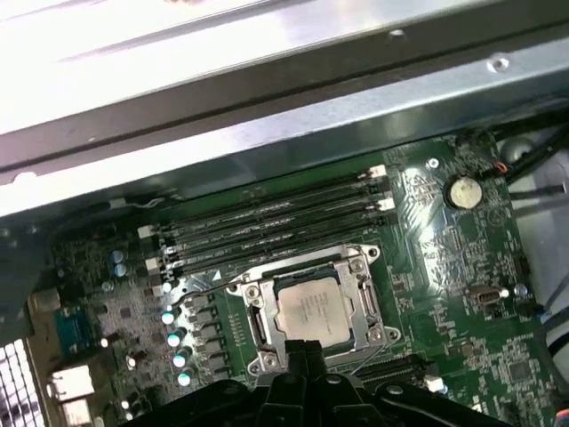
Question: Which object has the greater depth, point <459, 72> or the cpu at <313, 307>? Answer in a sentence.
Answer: Checking point <459, 72> against the cpu at <313, 307>, the farther from the camera turns out to be the cpu at <313, 307>.

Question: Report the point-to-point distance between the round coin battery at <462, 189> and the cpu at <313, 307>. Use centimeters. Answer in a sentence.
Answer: The segment joining the round coin battery at <462, 189> and the cpu at <313, 307> has a length of 12.1 centimeters.

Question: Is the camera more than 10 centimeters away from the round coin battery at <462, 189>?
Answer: yes

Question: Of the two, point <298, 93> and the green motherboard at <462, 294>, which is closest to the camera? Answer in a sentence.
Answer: Looking at point <298, 93> and the green motherboard at <462, 294>, the camera sits closer to point <298, 93>.

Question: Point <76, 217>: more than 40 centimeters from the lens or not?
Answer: no

